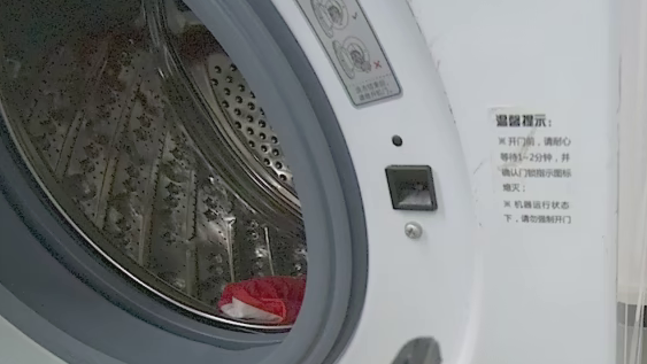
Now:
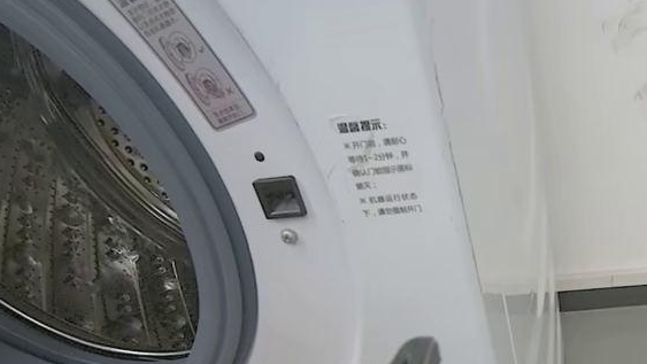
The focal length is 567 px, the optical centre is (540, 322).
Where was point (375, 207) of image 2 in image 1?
[519, 212]
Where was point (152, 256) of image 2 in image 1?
[247, 221]
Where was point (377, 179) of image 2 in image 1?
[528, 182]
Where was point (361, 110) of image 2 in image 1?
[526, 104]
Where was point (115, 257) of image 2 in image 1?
[212, 218]
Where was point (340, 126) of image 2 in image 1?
[499, 119]
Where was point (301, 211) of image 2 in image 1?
[431, 205]
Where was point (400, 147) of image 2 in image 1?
[562, 149]
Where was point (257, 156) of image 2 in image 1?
[395, 140]
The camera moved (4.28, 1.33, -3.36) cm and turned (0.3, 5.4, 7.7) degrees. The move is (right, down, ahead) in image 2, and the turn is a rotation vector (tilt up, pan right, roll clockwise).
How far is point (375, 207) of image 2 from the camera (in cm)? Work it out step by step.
Same point in image 1: (519, 212)
Lens distortion: small
Without the rotation = (519, 212) rotated by (-0.3, -5.4, -7.7) degrees = (451, 222)
Disparity in x = 451 - 375 = 76 px
Pixels from centre = 451 - 540 = -89 px
Depth = (focal length · move right - pixels from centre · move ahead) / disparity = (567 · 4.28 - (-89) · (-3.36)) / 76 = (2426.76 - 299.04) / 76 = 2127.72 / 76 = 28.0 cm
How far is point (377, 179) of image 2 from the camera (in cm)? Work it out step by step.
Same point in image 1: (528, 182)
Lens distortion: small
Without the rotation = (528, 182) rotated by (-0.3, -5.4, -7.7) degrees = (456, 191)
Disparity in x = 456 - 377 = 79 px
Pixels from centre = 456 - 540 = -84 px
Depth = (focal length · move right - pixels from centre · move ahead) / disparity = (567 · 4.28 - (-84) · (-3.36)) / 79 = (2426.76 - 282.24) / 79 = 2144.52 / 79 = 27.1 cm
